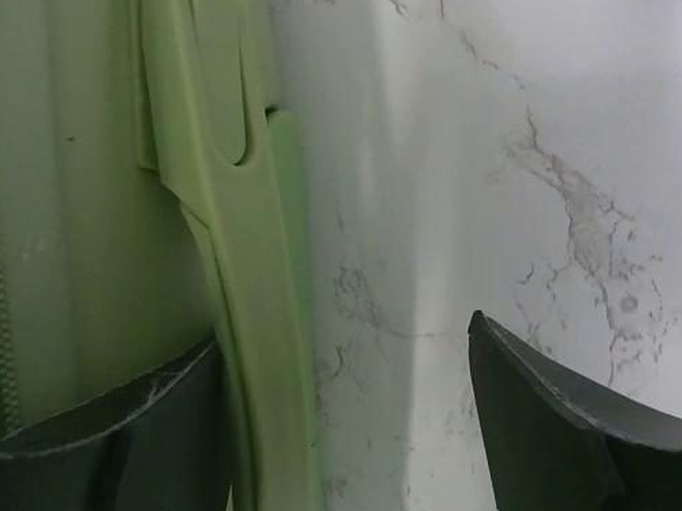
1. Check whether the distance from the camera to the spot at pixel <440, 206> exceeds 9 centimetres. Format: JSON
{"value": true}
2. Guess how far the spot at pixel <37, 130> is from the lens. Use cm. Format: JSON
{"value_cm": 9.8}
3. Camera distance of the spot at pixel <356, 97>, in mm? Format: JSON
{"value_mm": 181}
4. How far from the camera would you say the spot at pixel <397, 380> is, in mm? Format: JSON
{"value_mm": 185}
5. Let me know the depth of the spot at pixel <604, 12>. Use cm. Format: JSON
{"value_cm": 13.4}
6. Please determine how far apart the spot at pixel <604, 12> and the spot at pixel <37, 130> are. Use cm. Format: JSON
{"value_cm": 13.4}
